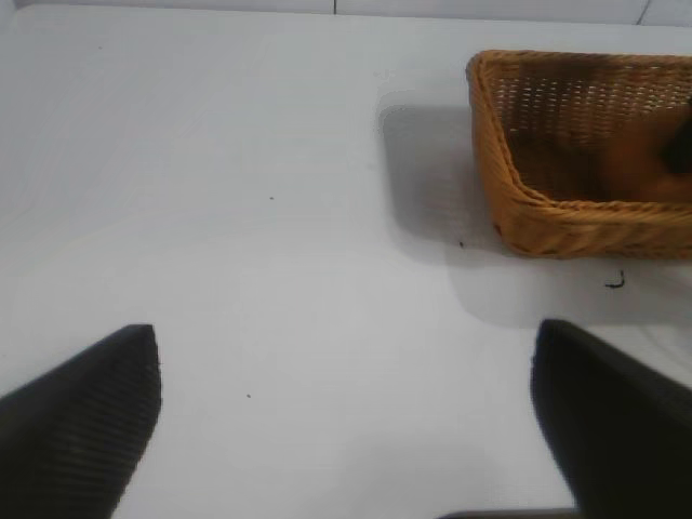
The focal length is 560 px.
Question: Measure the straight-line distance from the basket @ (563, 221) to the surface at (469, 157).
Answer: ~176 millimetres

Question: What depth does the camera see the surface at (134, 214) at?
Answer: 464 millimetres from the camera.

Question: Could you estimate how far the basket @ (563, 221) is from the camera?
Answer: About 380 millimetres.

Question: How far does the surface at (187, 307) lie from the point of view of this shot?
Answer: It's 408 millimetres away.

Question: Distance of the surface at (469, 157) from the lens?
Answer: 539 millimetres from the camera.

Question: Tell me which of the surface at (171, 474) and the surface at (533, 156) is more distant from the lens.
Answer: The surface at (533, 156).

